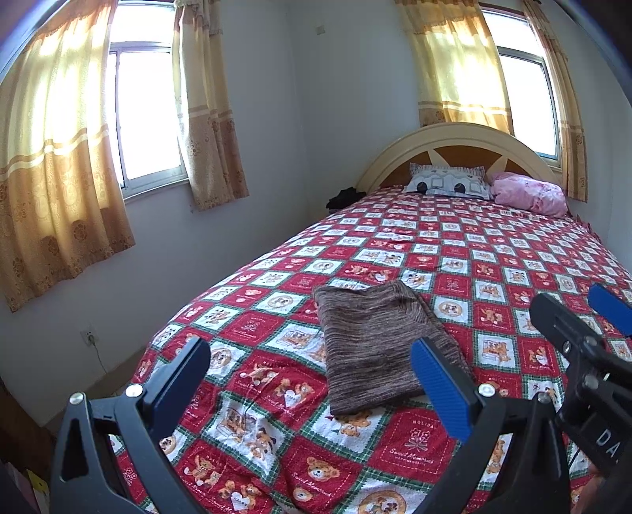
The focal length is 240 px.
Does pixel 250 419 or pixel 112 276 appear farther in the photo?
pixel 112 276

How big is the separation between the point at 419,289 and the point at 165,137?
57.42 inches

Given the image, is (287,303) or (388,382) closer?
(388,382)

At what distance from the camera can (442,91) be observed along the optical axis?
124.4 centimetres

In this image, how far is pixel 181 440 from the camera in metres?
0.243

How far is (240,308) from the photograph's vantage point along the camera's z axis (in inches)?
19.69

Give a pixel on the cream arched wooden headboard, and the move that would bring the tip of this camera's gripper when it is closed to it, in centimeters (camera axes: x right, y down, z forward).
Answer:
(454, 135), offset (109.0, -102.8, 122.0)

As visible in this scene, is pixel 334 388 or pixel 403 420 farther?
pixel 334 388

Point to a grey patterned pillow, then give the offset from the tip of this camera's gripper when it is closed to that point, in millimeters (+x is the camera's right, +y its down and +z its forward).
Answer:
(446, 183), offset (913, -596, 1202)

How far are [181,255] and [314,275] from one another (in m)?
0.980

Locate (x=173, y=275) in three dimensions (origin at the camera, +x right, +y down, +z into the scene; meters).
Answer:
(-0.760, 0.038, 1.214)

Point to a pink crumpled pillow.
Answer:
(529,193)

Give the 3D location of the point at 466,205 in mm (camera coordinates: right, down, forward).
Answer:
(870, -345, 1085)

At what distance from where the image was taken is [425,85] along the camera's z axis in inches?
50.40

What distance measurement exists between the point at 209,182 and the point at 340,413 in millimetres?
1278

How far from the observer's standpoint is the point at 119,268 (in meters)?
0.931

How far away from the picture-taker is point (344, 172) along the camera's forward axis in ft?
6.627

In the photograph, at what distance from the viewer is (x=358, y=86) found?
159.8 cm

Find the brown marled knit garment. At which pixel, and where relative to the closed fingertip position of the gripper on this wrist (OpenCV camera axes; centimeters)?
[379, 348], offset (10.1, 7.9, 19.0)

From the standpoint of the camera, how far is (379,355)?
1.010 ft

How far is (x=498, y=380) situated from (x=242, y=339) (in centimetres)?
42.7
